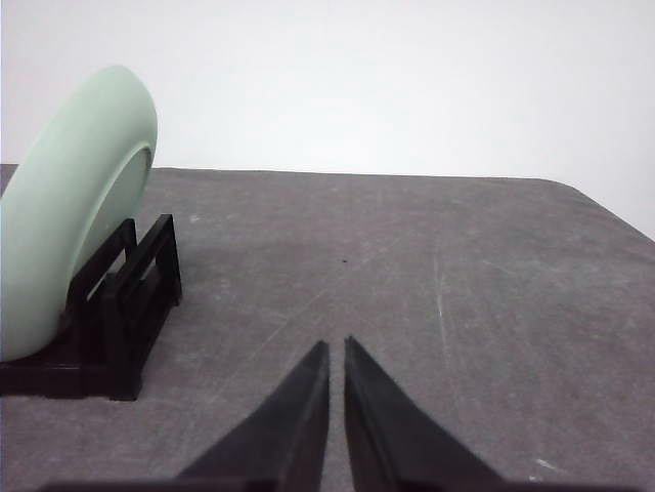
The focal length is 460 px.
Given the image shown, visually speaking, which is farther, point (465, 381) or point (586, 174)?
point (586, 174)

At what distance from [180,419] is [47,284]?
11.0 centimetres

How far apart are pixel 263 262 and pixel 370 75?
1.219ft

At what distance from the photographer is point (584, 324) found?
0.39 meters

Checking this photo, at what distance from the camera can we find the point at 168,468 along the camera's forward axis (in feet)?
0.82

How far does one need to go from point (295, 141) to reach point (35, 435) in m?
0.54

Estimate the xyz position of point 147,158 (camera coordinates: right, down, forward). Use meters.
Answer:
(-0.132, -0.060, 0.325)

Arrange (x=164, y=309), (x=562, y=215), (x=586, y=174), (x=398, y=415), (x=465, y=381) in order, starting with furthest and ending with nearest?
(x=586, y=174) → (x=562, y=215) → (x=164, y=309) → (x=465, y=381) → (x=398, y=415)

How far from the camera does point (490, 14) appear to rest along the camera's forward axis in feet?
2.16

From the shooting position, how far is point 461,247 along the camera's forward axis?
20.33 inches

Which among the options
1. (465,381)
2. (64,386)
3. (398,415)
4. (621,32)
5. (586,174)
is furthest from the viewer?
(586,174)

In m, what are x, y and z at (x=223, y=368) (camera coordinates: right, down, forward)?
(-0.078, 0.086, 0.323)

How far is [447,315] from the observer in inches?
15.61

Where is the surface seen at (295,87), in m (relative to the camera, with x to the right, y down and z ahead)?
(-0.061, -0.233, 0.689)

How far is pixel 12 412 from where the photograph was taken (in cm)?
27.9

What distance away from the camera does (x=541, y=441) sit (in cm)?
28.0

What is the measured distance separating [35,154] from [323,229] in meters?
0.35

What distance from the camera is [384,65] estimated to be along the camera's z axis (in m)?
0.68

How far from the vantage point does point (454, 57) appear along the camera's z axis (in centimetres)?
68.1

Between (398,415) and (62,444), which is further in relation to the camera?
(62,444)

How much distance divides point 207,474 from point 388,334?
307mm

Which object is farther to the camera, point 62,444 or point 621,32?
point 621,32

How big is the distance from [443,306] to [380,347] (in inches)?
3.35
